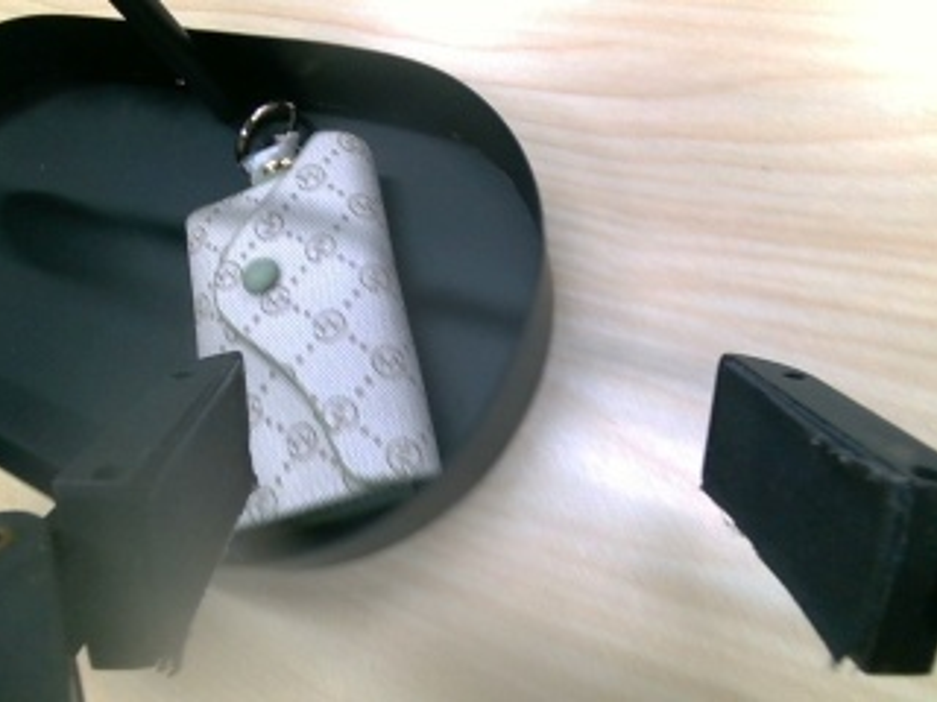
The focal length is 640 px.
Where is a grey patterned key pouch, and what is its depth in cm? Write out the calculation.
Position in the image: (300, 302)
Opposite edges: (196, 330), (396, 285)
Size in the image = √((396 − 196)² + (330 − 285)²) = 205 px
Actual size ≈ 5.8 cm
Depth = focal length × actual size / size in the image = 640 × 5.8 / 205 = 18.1 cm
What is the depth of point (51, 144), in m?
0.264
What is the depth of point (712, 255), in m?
0.169
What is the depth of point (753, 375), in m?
0.089
